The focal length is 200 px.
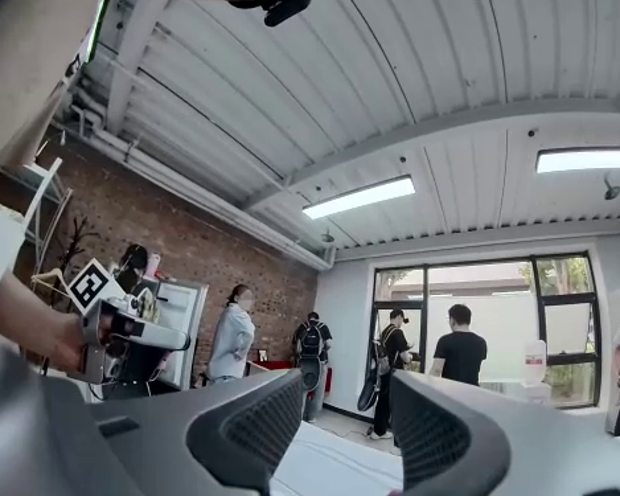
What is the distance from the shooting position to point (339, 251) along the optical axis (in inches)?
153.66

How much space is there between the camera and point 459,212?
82.64 inches

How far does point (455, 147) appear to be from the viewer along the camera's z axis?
1.407m

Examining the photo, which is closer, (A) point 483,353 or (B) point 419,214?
(A) point 483,353

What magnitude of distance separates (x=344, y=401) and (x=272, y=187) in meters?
3.407

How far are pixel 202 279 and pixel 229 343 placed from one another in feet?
4.181

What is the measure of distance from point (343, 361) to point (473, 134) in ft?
11.611

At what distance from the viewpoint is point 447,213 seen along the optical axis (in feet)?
7.197

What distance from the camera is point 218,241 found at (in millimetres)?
2758

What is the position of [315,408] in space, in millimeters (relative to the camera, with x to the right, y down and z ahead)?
(-15, 2217, 2294)

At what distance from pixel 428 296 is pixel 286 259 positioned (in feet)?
8.254

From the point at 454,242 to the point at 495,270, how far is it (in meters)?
0.812

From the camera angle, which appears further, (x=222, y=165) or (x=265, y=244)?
(x=265, y=244)

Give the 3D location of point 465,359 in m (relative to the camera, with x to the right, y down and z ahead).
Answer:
(1.163, 0.833, 1.077)

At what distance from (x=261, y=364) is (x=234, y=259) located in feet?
5.114

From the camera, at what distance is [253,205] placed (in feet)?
8.880

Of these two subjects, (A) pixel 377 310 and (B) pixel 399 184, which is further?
(A) pixel 377 310

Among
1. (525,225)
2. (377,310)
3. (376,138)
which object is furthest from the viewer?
(377,310)

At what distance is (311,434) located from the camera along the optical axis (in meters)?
0.376

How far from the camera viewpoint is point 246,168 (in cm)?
236.4

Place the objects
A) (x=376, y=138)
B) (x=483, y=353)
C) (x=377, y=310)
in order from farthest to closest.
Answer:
(x=377, y=310), (x=376, y=138), (x=483, y=353)

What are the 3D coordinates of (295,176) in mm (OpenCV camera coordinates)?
(-173, -789, 2218)

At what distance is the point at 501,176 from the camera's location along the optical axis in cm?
142.1
